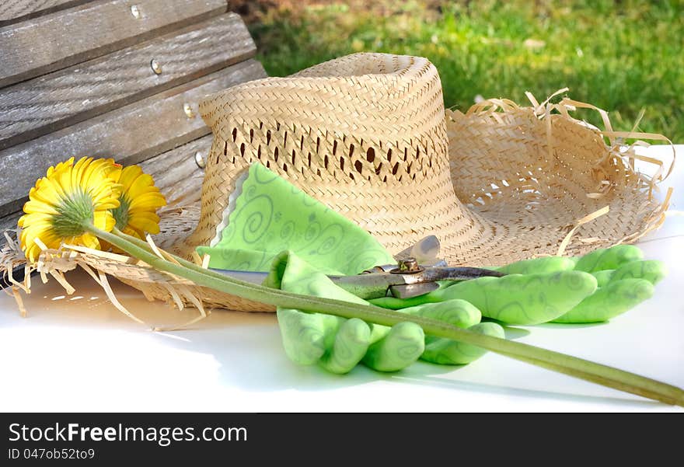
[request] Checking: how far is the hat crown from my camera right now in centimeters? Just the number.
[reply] 107.5
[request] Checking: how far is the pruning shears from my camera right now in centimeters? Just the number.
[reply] 94.4
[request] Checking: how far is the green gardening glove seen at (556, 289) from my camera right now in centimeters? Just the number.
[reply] 88.3
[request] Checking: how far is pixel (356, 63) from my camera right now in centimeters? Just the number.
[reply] 121.8
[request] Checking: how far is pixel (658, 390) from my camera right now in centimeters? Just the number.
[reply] 82.4
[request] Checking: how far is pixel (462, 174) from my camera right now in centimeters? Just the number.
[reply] 129.1
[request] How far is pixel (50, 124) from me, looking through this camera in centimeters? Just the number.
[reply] 120.8
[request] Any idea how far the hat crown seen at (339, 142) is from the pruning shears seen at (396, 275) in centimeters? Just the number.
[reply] 16.6
